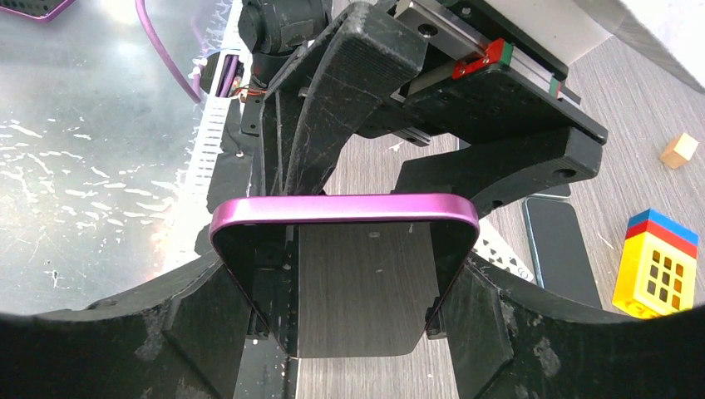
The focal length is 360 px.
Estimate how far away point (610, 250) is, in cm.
44.9
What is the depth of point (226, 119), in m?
0.441
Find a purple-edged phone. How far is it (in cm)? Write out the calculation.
Pixel: (343, 262)
Edge pixels: (234, 278), (456, 274)
Apparent span = √((456 − 234)² + (278 − 274)²) = 222 px
True span ≈ 6.8 cm
Depth = focal length × true span / apparent span = 360 × 6.8 / 222 = 11.0 cm
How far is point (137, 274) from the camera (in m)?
0.345
